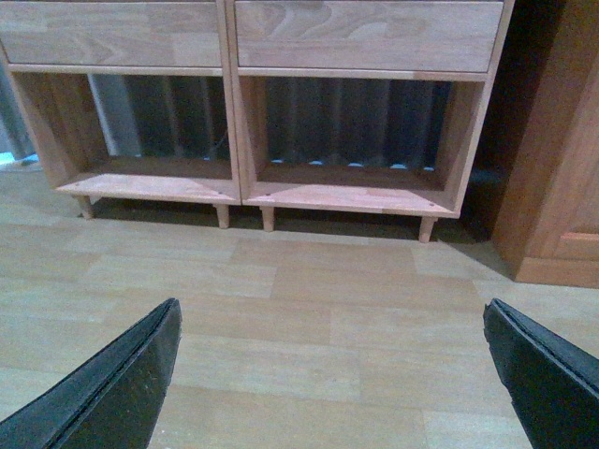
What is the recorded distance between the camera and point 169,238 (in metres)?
1.106

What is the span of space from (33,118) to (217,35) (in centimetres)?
60.7

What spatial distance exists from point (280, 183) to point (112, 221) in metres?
0.555

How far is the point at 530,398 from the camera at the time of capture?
0.083 meters

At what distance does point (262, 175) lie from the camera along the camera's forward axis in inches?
49.19

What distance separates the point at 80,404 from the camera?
0.207ft

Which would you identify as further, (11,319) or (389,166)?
(389,166)

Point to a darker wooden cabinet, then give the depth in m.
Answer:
(562,168), 0.794 m

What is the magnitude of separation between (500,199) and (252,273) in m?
0.719

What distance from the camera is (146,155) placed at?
1437mm

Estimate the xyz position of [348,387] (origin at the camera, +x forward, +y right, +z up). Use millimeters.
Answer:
(687, 91, -294)

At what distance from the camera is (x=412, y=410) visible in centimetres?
64.6

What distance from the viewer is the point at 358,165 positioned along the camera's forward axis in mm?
1368

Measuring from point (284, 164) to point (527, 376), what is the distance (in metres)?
1.270

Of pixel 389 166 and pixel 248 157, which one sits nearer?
pixel 248 157

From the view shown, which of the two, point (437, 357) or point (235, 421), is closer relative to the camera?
point (235, 421)

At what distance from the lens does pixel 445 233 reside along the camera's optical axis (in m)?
1.114

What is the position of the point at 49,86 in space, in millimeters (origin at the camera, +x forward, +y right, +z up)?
(1070, -726, 413)
